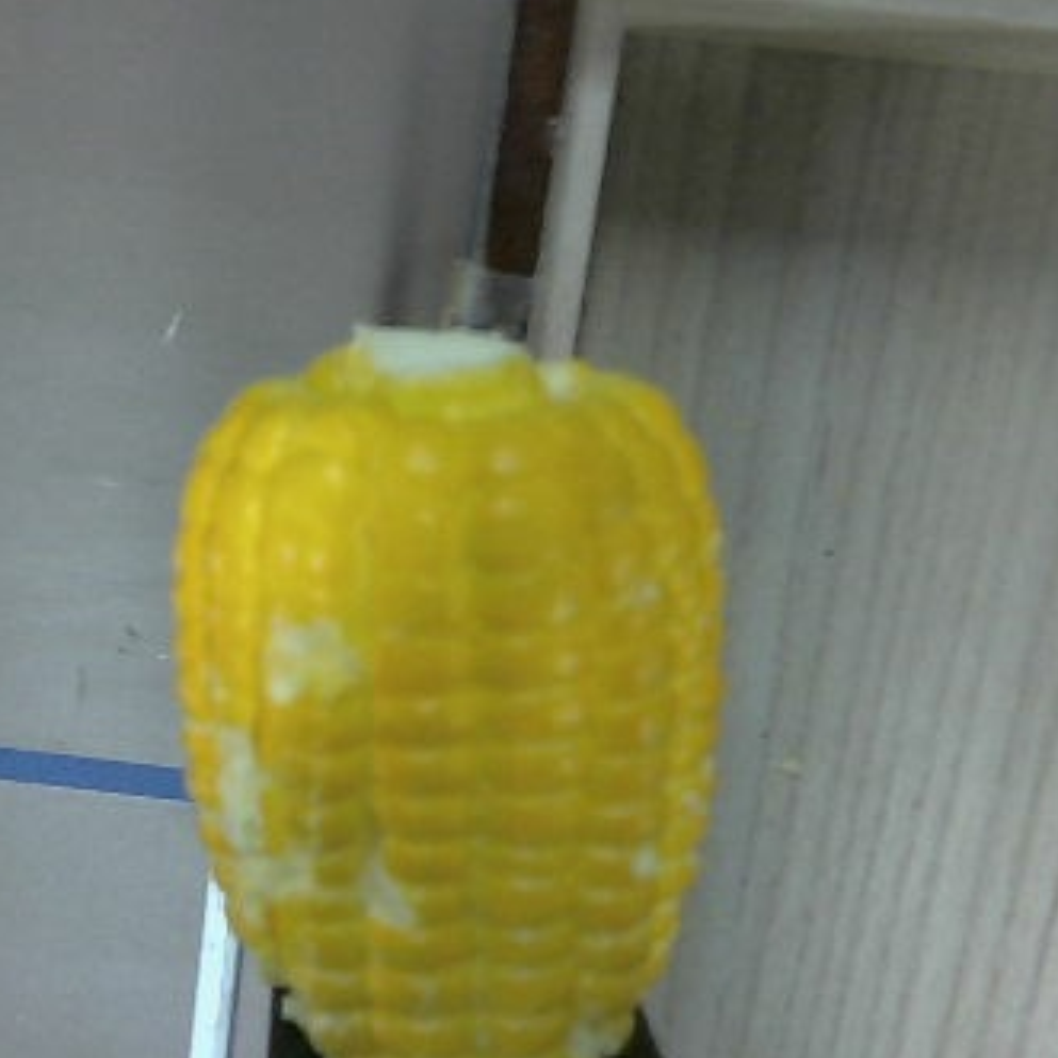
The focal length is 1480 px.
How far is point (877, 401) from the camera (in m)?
0.32
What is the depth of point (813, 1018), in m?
0.34
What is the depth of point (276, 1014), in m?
0.14
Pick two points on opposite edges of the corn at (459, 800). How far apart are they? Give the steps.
Actual span ≈ 4.6 cm
Endpoints: (193, 800), (711, 800)
Apparent span = 711 − 193 = 518 px
